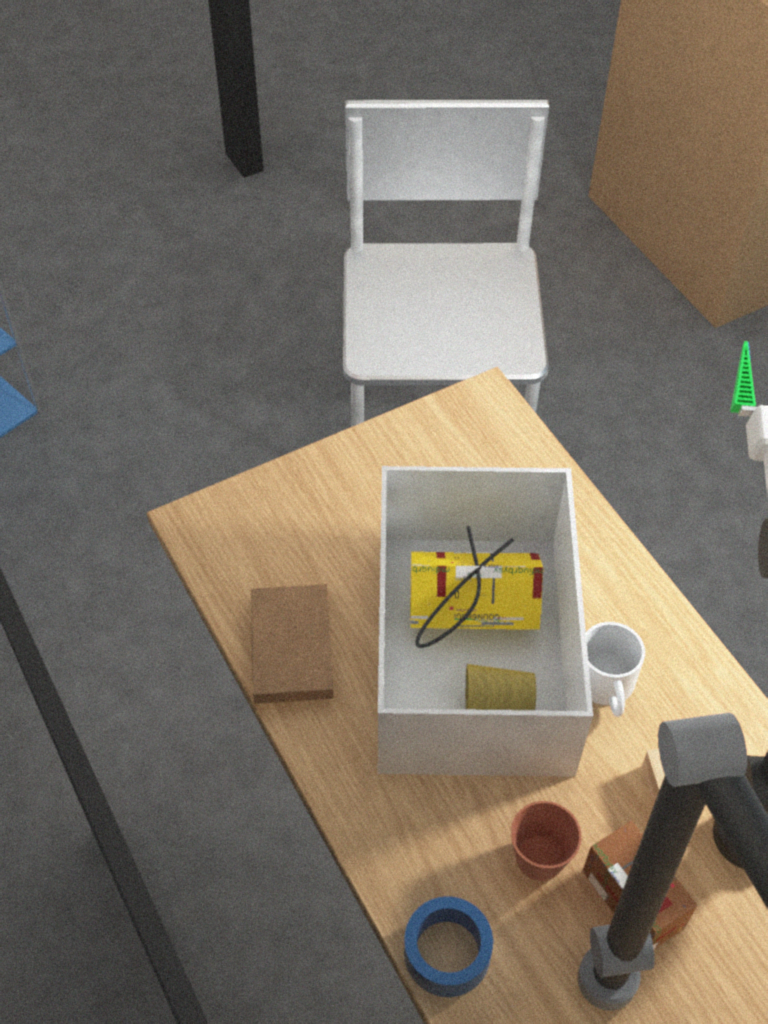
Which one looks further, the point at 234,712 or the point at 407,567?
the point at 234,712

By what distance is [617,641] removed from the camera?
5.928 ft

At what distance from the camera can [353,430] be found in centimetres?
207.7

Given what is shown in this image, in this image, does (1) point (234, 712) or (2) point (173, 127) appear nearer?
(1) point (234, 712)

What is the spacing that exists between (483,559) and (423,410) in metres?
0.37

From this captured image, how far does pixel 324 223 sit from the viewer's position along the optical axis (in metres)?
3.75

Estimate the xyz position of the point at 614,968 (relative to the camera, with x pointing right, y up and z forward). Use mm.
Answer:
(254, -503, 1451)

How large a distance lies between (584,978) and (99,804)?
26.07 inches

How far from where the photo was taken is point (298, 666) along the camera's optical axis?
1.79 metres

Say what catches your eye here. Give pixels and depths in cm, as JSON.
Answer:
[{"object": "mug", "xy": [613, 662], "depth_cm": 182.7}, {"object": "cup", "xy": [499, 689], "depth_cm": 172.9}]

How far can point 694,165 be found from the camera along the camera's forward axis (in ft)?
10.87

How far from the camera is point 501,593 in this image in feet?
5.91

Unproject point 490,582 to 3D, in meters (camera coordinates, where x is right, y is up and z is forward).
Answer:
(0.145, -0.096, 1.796)

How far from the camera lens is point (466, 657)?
6.008ft

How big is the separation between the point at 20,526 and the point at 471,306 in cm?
118.0

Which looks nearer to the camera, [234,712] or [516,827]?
[516,827]

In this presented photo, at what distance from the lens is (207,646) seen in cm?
292.9

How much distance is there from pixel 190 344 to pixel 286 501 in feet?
5.18
